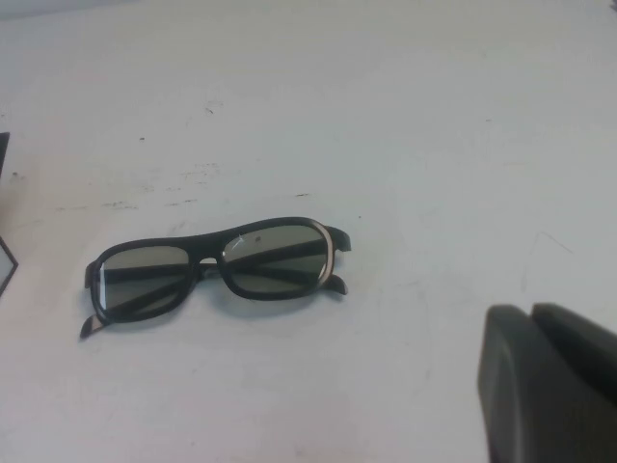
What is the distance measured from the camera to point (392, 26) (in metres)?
0.639

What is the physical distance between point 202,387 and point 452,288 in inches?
6.01

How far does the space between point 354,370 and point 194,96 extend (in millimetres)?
366

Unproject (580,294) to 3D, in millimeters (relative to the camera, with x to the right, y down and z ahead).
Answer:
(154, 29, 332)

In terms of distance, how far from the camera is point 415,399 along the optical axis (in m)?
0.291

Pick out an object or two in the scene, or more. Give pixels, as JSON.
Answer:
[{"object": "glasses", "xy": [217, 266]}]

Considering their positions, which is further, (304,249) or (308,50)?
(308,50)

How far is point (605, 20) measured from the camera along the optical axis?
585 millimetres

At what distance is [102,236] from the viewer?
0.426 m

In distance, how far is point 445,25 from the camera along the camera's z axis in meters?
0.622

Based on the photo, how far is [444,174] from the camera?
16.79 inches

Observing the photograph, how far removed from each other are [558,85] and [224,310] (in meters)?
0.349

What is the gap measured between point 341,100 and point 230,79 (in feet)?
0.429

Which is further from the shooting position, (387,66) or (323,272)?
(387,66)

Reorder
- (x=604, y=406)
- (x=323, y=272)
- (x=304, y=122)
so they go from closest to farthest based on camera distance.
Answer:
(x=604, y=406)
(x=323, y=272)
(x=304, y=122)

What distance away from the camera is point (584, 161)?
41.8 cm

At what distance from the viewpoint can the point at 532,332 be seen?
0.101 meters

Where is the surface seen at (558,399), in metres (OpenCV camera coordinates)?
(0.033, 0.021, 0.078)
